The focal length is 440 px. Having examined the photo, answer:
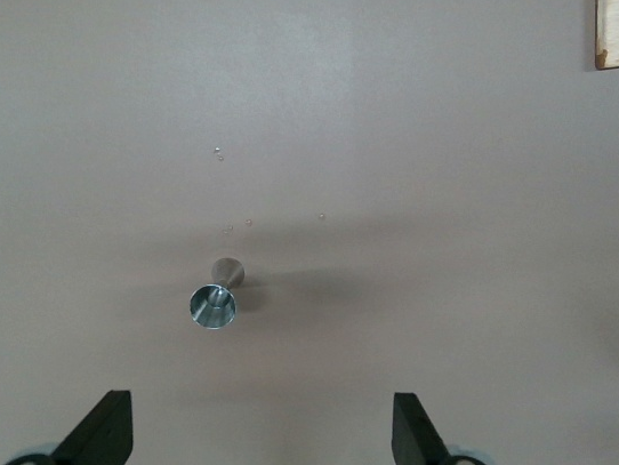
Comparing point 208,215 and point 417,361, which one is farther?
point 417,361

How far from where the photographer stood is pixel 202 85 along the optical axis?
505mm

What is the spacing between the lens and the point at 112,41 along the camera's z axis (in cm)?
49.0

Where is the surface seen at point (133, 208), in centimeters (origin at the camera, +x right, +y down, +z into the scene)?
(-21.6, -2.9, 53.1)

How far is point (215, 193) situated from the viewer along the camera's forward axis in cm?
53.2

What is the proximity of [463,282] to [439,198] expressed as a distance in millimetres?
115

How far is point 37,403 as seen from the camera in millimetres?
580

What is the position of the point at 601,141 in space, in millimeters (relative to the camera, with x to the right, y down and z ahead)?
(349, -110, 539)

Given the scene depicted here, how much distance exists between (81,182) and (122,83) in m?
0.128

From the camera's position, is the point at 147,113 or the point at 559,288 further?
the point at 559,288

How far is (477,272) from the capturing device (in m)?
0.568

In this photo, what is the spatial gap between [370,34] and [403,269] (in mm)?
281

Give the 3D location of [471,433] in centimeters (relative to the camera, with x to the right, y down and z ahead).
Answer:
(22.3, 27.9, 61.8)

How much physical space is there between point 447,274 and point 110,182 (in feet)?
1.419

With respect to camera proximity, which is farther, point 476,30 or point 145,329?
point 145,329

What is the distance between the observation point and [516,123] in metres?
0.531

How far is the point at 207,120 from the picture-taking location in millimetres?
514

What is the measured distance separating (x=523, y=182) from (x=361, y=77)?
236 millimetres

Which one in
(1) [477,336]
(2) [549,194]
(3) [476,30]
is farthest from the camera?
(1) [477,336]

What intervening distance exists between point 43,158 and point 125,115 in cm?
11.2

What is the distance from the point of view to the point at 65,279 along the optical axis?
0.545 meters

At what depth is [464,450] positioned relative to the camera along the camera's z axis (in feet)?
2.045

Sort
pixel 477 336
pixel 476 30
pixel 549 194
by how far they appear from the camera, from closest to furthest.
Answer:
pixel 476 30
pixel 549 194
pixel 477 336
